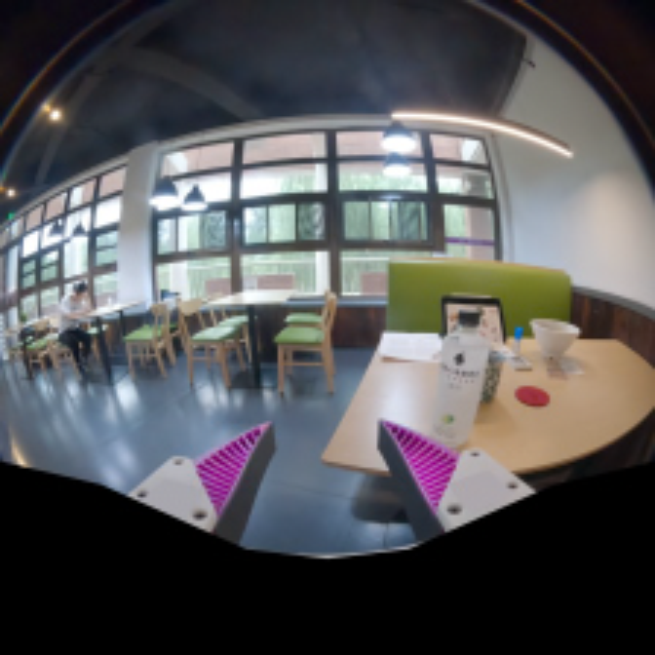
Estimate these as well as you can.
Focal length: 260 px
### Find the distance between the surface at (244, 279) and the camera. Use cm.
About 318.9 centimeters from the camera.

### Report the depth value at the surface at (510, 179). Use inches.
92.1 inches or so.

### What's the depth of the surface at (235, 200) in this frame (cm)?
Close to 292.7 centimeters.

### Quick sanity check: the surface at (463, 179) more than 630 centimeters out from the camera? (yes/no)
no

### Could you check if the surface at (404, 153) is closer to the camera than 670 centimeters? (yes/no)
yes

